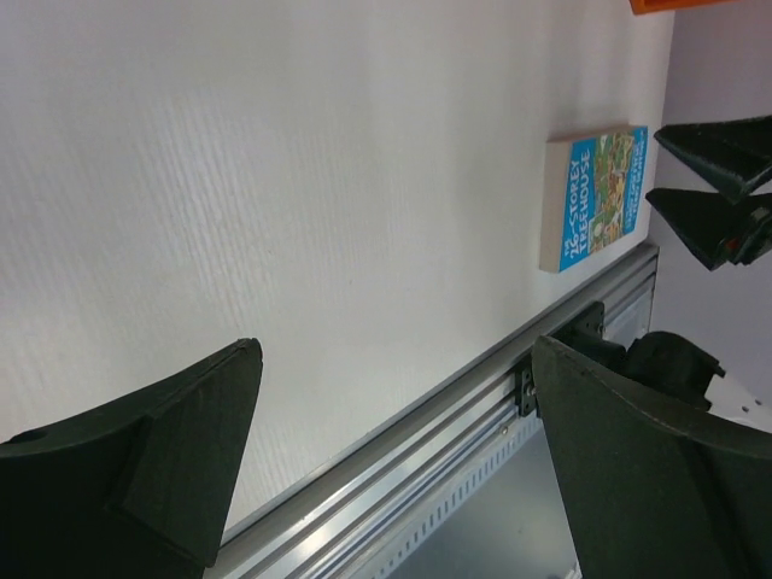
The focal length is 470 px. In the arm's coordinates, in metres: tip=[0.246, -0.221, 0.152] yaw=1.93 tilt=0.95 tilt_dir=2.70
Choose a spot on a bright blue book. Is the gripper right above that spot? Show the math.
Bright blue book: at (594, 171)
Spot straight below the gripper: (208, 278)
Error right in the picture ≈ 0.395 m
Error up in the picture ≈ 0.046 m
Picture right, in the arm's axes = (cos(yaw), sin(yaw)) = (cos(1.93), sin(1.93)) = (-0.352, 0.936)
Picture up, in the arm's axes = (-sin(yaw), cos(yaw)) = (-0.936, -0.352)
Move = error right × picture right + error up × picture up = 0.395 × (-0.352, 0.936) + 0.046 × (-0.936, -0.352) = (-0.182, 0.354) m
New position = tip + move = (0.246, -0.221) + (-0.182, 0.354) = (0.064, 0.133) m
Distance to move = √((-0.182)² + 0.354²) = 0.398 m
Lined up (within 0.02 m)? 0.398 ≥ 0.02, so no
